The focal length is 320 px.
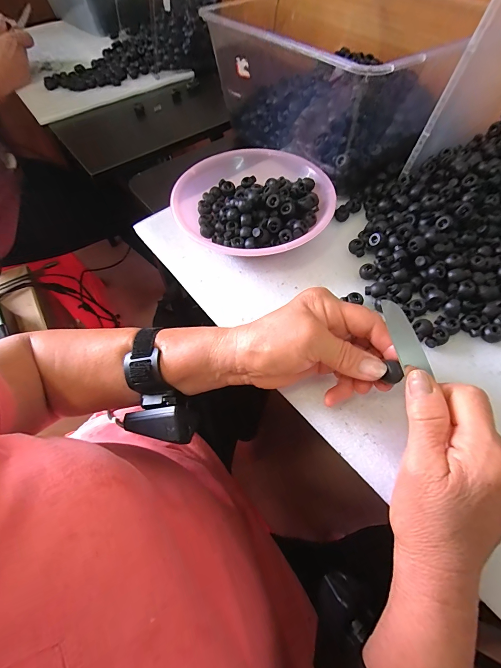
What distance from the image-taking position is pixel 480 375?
0.291 metres

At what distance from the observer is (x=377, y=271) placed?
0.344 meters

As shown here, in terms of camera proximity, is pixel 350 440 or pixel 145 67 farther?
pixel 145 67

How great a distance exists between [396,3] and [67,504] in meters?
0.758

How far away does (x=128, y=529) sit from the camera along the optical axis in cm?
19.3

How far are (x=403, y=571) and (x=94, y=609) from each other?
178 mm

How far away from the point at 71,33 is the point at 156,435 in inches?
40.78

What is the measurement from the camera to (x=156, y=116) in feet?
1.975

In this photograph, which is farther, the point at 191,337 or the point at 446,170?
the point at 446,170

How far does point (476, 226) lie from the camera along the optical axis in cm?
35.3

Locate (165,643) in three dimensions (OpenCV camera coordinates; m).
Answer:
(-0.045, 0.163, 0.166)

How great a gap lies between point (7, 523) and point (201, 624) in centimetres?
12.5

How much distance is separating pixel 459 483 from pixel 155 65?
832mm

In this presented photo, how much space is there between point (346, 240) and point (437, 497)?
28.7 cm

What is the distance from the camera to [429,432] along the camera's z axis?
0.197 m

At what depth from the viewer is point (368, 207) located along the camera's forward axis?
400 mm

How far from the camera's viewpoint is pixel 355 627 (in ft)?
0.763

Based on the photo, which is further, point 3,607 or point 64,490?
point 64,490

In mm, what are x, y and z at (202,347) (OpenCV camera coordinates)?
(-40, 11, 265)

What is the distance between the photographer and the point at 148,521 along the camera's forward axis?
21.0 cm

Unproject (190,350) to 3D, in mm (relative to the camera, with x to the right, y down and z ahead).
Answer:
(-51, 14, 268)

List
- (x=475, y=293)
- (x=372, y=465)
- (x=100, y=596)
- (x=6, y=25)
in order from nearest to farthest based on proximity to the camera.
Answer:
1. (x=100, y=596)
2. (x=372, y=465)
3. (x=475, y=293)
4. (x=6, y=25)

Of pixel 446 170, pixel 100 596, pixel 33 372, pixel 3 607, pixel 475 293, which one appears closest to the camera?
pixel 3 607
